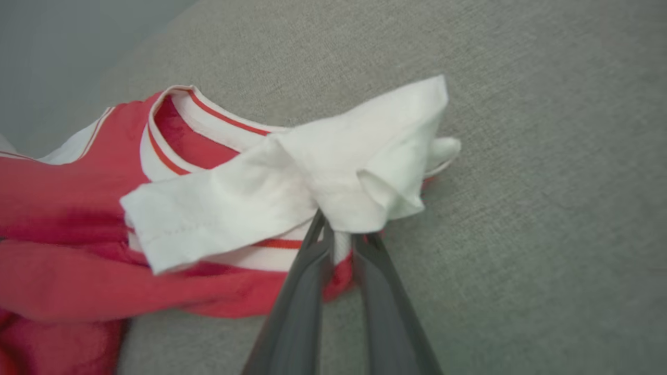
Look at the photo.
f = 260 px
ok so the point at (175, 66) and the point at (536, 167), which one is further away from the camera in this shot
Answer: the point at (175, 66)
Is the point at (301, 89) nearer to the camera than the point at (530, 312), or the other way round?
Answer: the point at (530, 312)
depth of the point at (125, 164)
(in m)
Answer: approx. 0.152 m
How far is the point at (618, 198) from me, looking through this camera, in m?
Answer: approx. 0.085 m
How far away from the viewer does the point at (460, 188) sit, in m?
Answer: approx. 0.106 m
